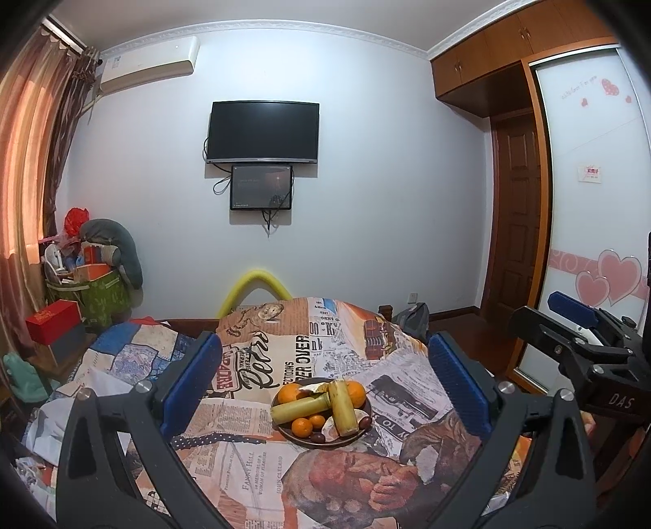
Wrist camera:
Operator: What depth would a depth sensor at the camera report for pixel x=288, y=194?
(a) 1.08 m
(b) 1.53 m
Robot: (b)
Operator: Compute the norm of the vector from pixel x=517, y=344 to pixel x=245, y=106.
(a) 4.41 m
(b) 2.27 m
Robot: (b)
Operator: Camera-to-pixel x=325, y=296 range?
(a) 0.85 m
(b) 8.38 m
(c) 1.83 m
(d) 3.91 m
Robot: (c)
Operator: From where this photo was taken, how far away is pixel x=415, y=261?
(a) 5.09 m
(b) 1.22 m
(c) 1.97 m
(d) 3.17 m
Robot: (c)
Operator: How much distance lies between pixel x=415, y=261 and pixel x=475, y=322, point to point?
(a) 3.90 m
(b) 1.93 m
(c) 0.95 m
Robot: (c)
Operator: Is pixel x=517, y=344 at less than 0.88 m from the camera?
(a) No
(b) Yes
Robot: (a)
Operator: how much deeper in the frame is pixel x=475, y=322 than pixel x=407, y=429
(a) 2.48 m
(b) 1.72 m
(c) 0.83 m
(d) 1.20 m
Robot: (b)
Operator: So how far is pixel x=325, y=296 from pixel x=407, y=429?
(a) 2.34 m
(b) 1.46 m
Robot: (b)
